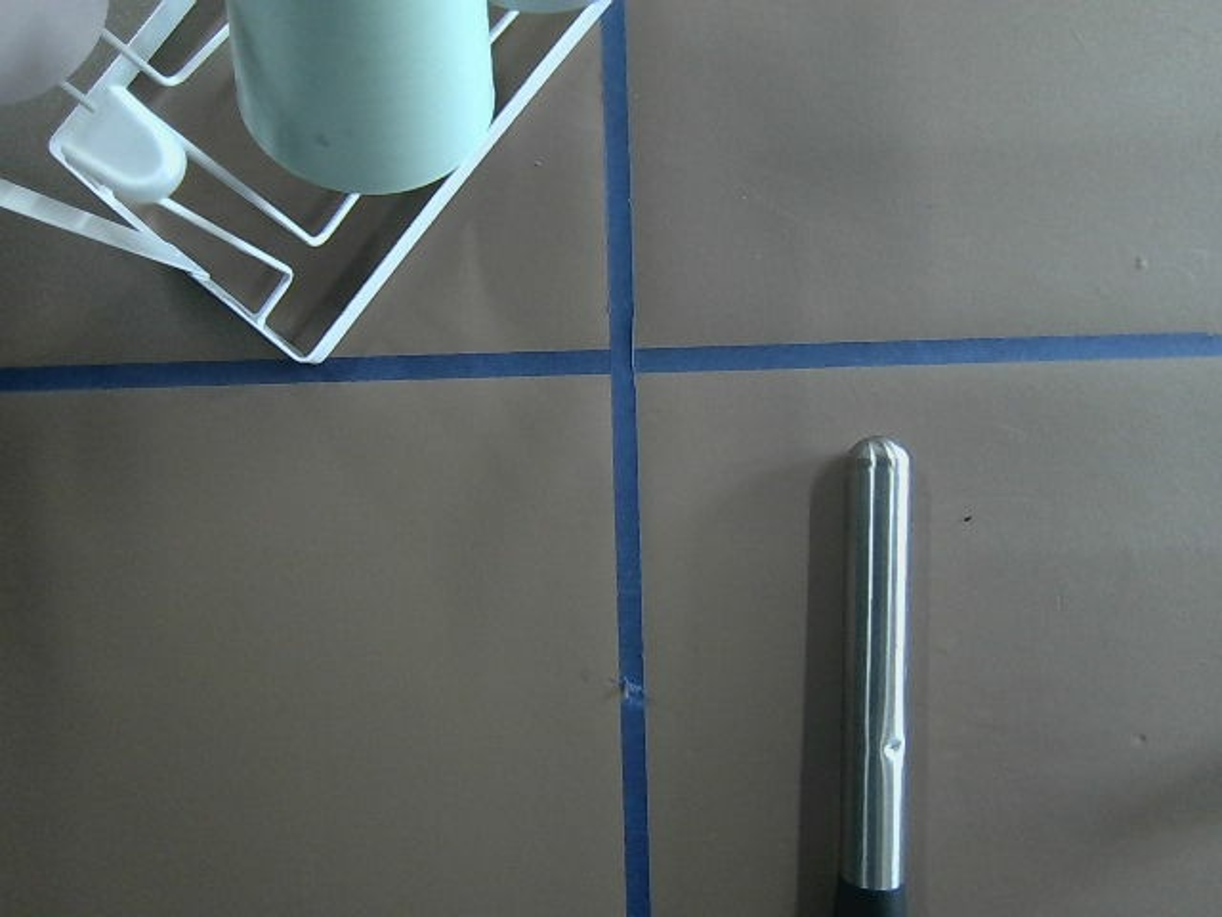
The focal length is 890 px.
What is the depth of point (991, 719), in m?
0.358
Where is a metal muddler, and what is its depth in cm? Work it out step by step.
Pixel: (875, 610)
Edges: (844, 677), (903, 677)
Apparent span = 903 - 844 = 59 px
Actual span ~ 2.3 cm
Distance = focal length * actual span / apparent span = 890 * 2.3 / 59 = 34.7 cm
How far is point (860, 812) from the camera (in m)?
0.348
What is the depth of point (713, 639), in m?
0.356
